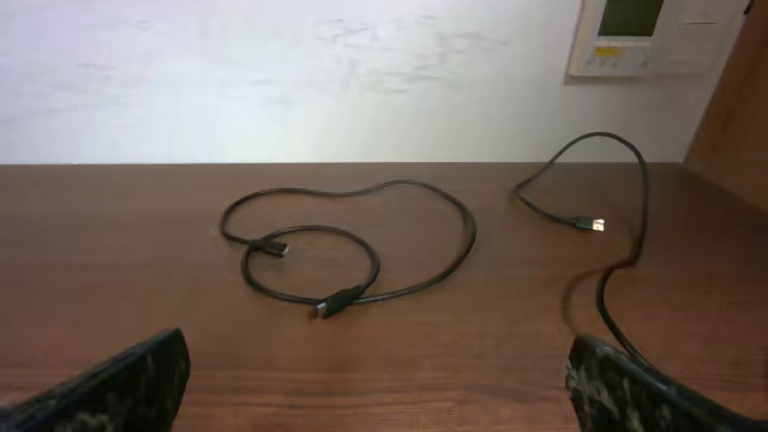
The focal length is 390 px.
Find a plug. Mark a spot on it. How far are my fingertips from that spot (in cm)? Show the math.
Where the fingertips would meet: at (379, 357), depth ~ 9.5 cm
Plug: at (334, 304), depth ~ 33.5 cm
Ahead = object depth - fingertip depth = 33.5 - 9.5 = 24.0 cm
Right of the fingertips ~ -4.0 cm
Down from the fingertips ~ 4.2 cm
Straight-line distance = sqrt(ahead**2 + right**2 + down**2) = sqrt(24.0**2 + (-4.0)**2 + 4.2**2) = 24.7 cm
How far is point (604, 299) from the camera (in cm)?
36.1
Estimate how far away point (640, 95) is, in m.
0.590
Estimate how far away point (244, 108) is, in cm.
57.0
